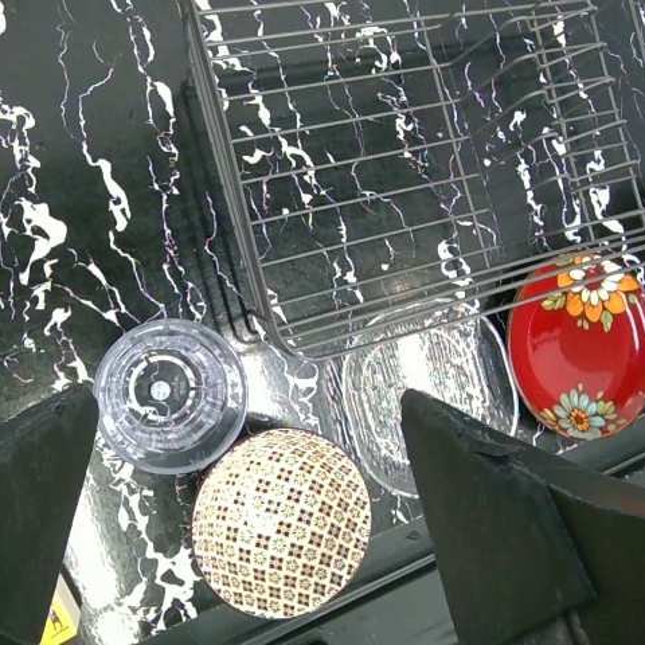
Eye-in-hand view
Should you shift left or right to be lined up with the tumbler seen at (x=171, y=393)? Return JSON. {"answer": "left"}
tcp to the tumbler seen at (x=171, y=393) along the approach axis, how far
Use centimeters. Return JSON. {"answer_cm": 12.1}
